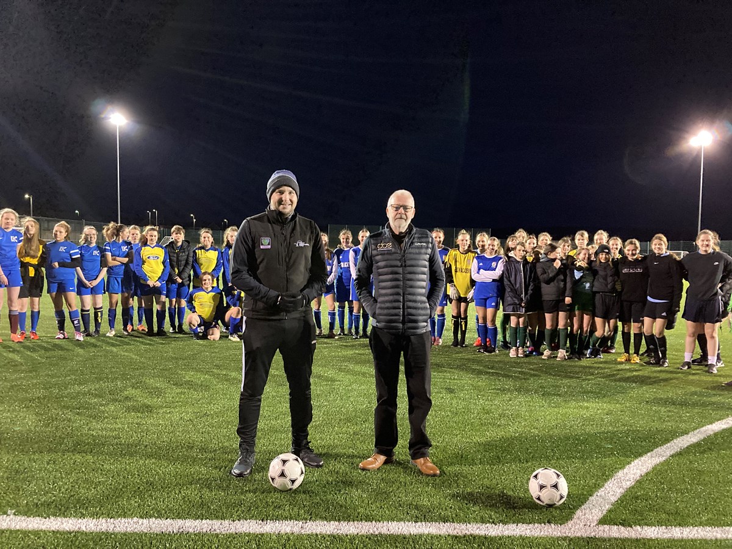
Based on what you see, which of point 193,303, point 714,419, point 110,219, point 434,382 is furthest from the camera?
point 110,219

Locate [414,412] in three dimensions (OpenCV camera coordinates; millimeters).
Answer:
(372, 1055, 3789)

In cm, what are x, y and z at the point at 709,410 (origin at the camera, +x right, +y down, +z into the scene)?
(370, 146, 533)

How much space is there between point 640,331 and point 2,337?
37.8 feet

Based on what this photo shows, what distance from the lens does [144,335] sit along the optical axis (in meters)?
10.0

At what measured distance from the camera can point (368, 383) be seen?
20.9 ft

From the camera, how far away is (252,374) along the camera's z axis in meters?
3.66

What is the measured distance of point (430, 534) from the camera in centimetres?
281

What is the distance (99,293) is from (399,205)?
26.9 ft

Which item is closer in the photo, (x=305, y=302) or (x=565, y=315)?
(x=305, y=302)

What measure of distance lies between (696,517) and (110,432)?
4.53 metres

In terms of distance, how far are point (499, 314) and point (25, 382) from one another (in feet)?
39.5

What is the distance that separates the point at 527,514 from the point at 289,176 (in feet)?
9.40

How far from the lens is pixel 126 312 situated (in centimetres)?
1052

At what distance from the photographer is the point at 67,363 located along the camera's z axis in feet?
23.8

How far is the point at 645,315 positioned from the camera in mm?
7969

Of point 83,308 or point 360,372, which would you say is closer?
point 360,372

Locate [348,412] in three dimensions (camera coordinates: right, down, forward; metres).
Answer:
(-0.19, 1.44, 5.16)

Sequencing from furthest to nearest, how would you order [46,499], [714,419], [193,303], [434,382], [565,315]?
1. [193,303]
2. [565,315]
3. [434,382]
4. [714,419]
5. [46,499]

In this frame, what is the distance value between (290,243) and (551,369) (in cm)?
529

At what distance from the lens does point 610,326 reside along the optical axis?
876 cm

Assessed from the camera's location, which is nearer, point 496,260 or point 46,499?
point 46,499

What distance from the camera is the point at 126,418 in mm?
4824
